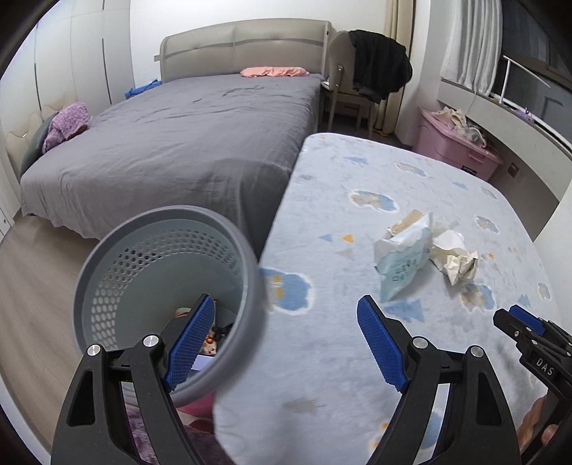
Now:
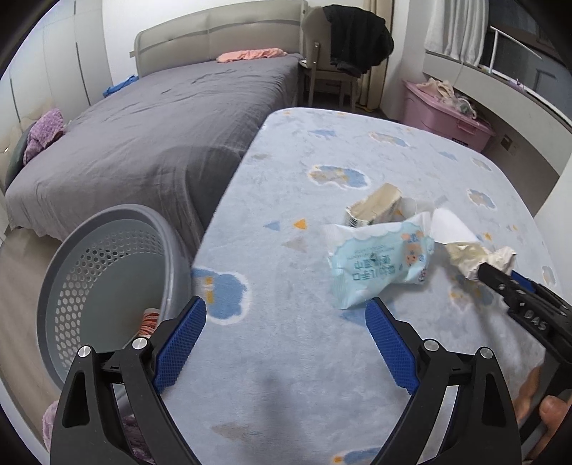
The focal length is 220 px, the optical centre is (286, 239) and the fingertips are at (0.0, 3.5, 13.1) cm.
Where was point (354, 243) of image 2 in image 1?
[396, 254]
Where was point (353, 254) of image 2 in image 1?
[394, 263]
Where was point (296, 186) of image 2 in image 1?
[340, 206]
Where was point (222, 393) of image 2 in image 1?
[294, 372]
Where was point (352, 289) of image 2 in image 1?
[392, 288]
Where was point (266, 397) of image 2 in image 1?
[330, 373]
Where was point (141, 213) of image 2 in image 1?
[205, 215]
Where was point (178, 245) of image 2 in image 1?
[250, 247]
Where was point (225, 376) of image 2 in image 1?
[296, 357]
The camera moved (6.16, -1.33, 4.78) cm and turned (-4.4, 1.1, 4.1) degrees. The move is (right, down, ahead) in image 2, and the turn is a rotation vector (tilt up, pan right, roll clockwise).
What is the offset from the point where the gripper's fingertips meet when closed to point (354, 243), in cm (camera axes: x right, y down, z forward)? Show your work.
Match in image 1: (396, 254)
Lens distortion: too large to triangulate
Depth by eye ≈ 16.4 cm
Right of the camera = (x - centre x) * depth / focal length = (354 - 286) * 16.4 / 220 = 5.1 cm
Down from the camera = (y - centre y) * depth / focal length = (243 - 239) * 16.4 / 220 = 0.3 cm
From the fingertips = (right, down, depth) - fingertips = (5.1, 0.3, 16.4) - (0.0, 3.5, 13.1) = (5.1, -3.2, 3.3) cm
Between the fingers? no
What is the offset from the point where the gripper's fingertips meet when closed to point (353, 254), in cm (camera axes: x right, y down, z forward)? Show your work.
Match in image 1: (394, 263)
Lens distortion: too large to triangulate
Depth by eye ≈ 16.6 cm
Right of the camera = (x - centre x) * depth / focal length = (353 - 286) * 16.6 / 220 = 5.1 cm
Down from the camera = (y - centre y) * depth / focal length = (254 - 239) * 16.6 / 220 = 1.1 cm
From the fingertips = (right, down, depth) - fingertips = (5.1, 1.1, 16.6) - (0.0, 3.5, 13.1) = (5.1, -2.4, 3.5) cm
Between the fingers? no
